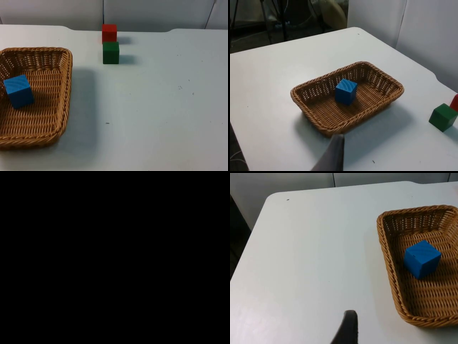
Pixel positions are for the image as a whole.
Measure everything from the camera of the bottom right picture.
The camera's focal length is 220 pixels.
I need the width of the cube at column 422, row 259. A rough figure will do. Say it as you would aloud. Seven centimetres
